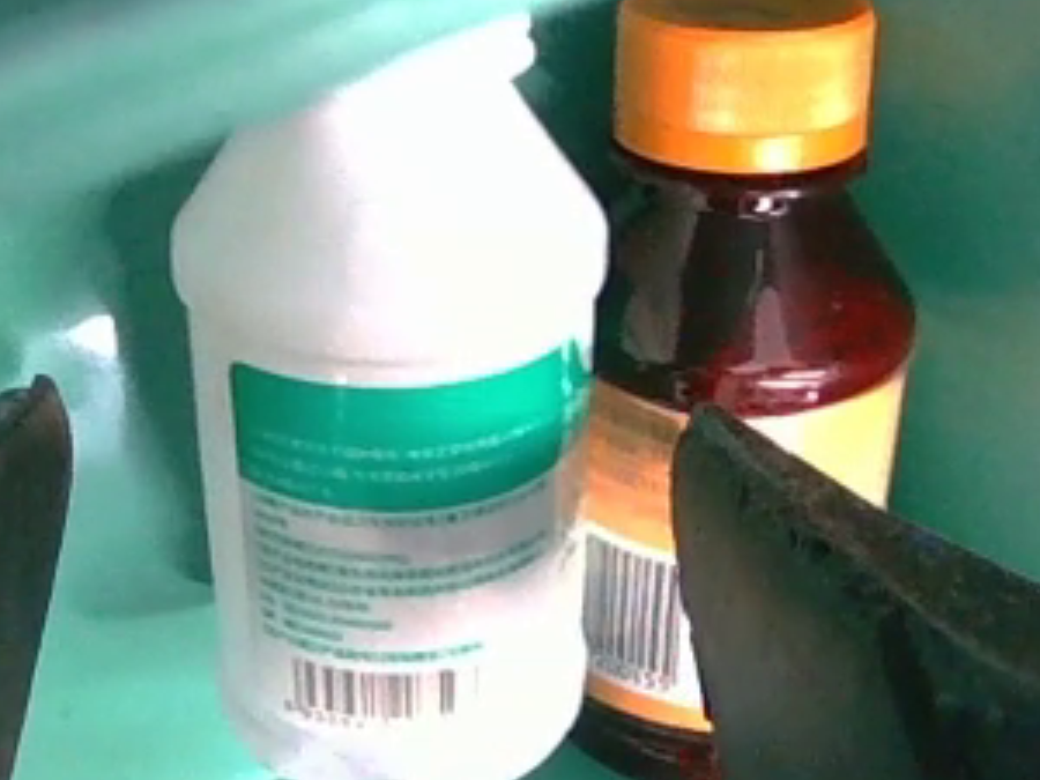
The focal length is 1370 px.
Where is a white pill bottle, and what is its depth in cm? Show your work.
Pixel: (390, 251)
Opposite edges: (204, 442), (583, 399)
Size in pixels = √((583 - 204)² + (442 - 399)²) = 381 px
True size ≈ 3.9 cm
Distance = focal length × true size / size in pixels = 1370 × 3.9 / 381 = 14.0 cm
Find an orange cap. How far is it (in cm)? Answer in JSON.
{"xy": [743, 74], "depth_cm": 15.3}
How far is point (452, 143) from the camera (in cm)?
12.9
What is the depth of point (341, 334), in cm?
12.9
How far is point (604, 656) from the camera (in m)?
0.175
